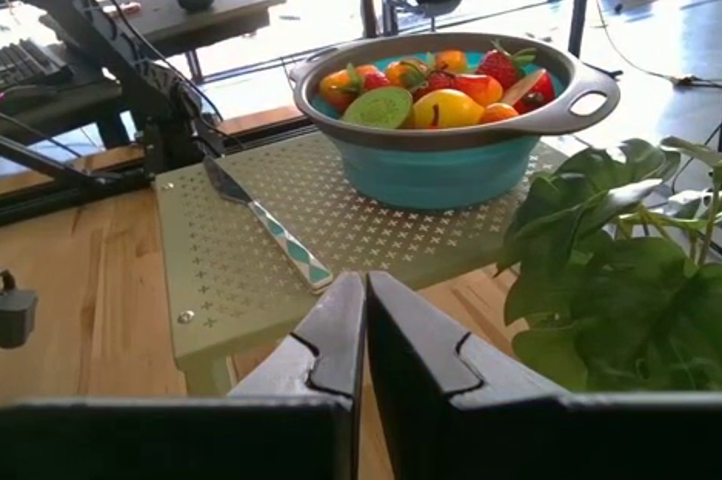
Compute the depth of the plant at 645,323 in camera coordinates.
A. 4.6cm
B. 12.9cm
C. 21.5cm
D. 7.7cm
C
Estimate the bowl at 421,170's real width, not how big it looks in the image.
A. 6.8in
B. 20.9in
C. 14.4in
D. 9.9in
A
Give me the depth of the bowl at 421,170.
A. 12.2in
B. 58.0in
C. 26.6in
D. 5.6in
A
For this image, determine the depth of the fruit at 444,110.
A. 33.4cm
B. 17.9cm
A
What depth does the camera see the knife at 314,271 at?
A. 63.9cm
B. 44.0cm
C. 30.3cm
C
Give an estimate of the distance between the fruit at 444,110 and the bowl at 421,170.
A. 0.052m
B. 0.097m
A
